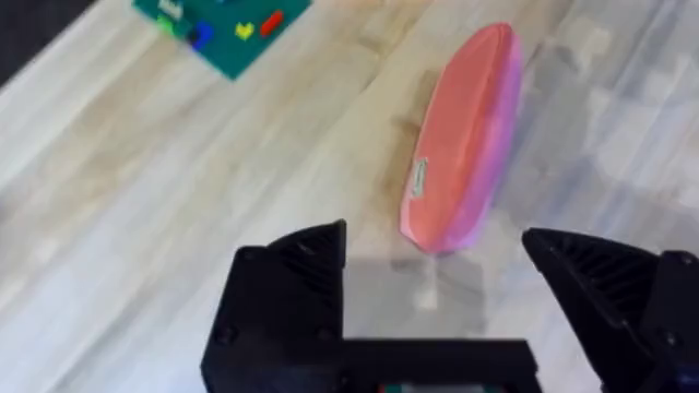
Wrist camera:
How wide is the bag at (464, 138) from the gripper's point of view?
Looks like 0.080 m.

What's nearer the camera in this picture, the bag at (464, 138) or the board at (224, 26)?
The bag, it seems.

